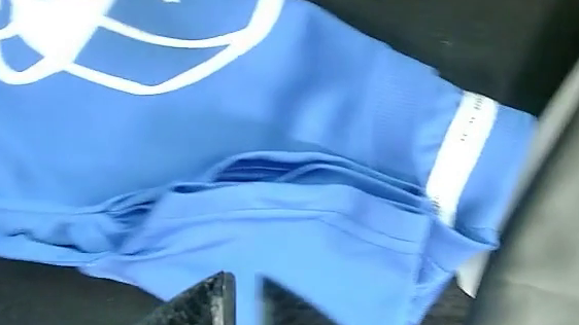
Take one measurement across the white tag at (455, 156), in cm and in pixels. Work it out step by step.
Real size: about 1.6 cm
Edge pixels: (440, 150), (475, 164)
Apparent size = sqrt((475 - 440)^2 + (164 - 150)^2) = 38 px
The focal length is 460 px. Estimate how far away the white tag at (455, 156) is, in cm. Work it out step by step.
Distance from the camera = focal length * real size / apparent size = 460 * 1.6 / 38 = 19.4 cm
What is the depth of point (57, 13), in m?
0.182
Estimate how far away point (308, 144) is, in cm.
18.1
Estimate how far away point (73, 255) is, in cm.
18.8
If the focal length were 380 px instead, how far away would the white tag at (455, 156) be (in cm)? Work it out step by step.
Distance from the camera = focal length * real size / apparent size = 380 * 1.6 / 38 = 16.0 cm
